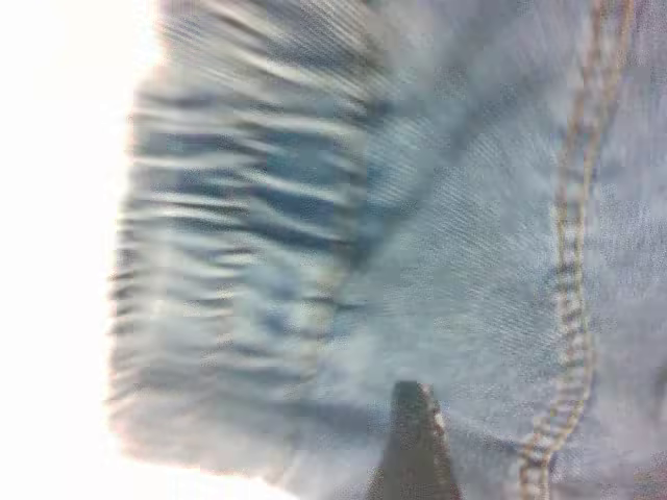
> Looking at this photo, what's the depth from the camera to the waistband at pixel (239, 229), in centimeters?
21 centimeters
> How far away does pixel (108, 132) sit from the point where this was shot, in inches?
8 inches
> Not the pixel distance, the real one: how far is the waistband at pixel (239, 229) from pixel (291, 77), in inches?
2 inches
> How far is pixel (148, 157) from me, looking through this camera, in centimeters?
20 centimeters
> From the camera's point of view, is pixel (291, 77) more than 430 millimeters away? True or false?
false
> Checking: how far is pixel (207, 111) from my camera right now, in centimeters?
19 centimeters
